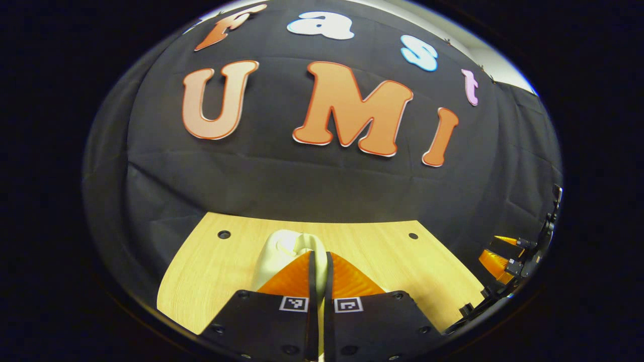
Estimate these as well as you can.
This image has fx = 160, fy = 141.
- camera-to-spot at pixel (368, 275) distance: 18.1 inches.
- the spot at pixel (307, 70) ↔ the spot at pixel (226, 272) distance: 30.0 inches.
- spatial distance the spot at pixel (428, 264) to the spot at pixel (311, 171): 26.5 inches.
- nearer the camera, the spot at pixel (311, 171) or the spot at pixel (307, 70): The spot at pixel (307, 70).
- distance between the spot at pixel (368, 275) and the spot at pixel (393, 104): 26.7 inches.
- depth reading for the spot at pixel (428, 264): 19.5 inches.
